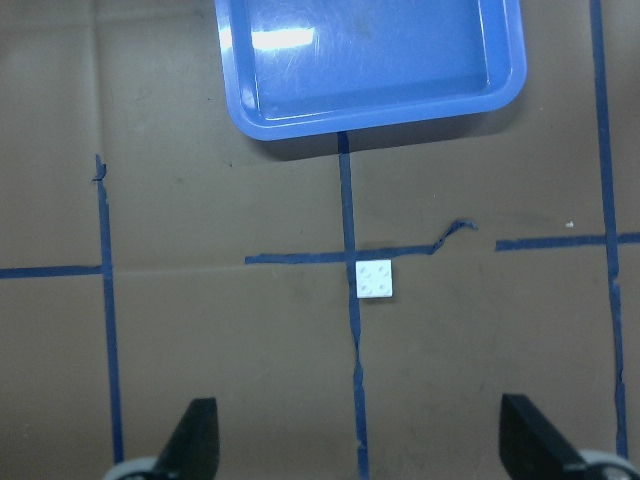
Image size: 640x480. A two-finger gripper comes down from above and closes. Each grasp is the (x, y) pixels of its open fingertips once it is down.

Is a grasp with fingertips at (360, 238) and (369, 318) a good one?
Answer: Yes

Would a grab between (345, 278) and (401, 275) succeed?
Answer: Yes

